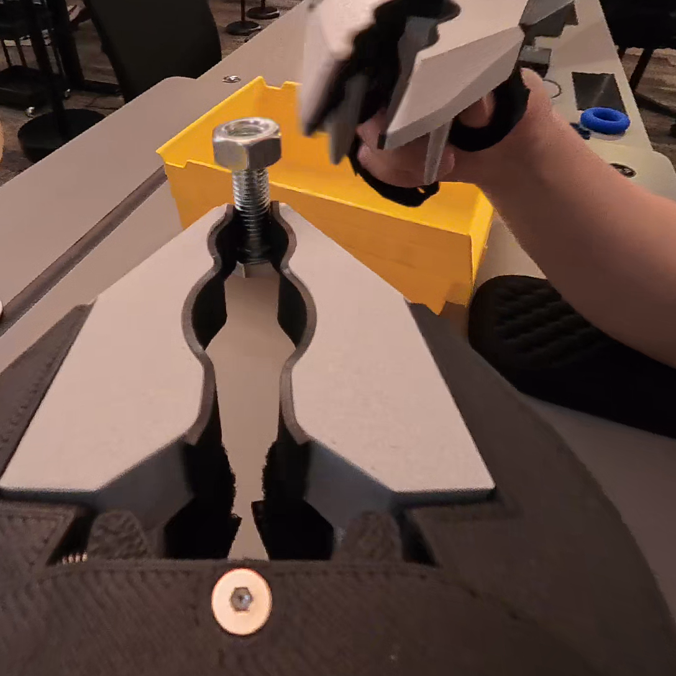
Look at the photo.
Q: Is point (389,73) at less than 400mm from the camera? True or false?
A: True
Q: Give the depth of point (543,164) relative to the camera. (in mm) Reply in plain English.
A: It's about 319mm away.
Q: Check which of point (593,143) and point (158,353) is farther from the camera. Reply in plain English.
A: It would be point (593,143).
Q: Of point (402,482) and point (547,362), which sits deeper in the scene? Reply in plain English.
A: Point (547,362) is the farther one.
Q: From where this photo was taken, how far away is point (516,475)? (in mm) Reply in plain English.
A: Depth: 74mm.
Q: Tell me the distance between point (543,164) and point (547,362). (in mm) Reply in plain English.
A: Somewhere around 159mm.
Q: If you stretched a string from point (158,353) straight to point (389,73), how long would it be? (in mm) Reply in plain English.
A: That's roughly 162mm.
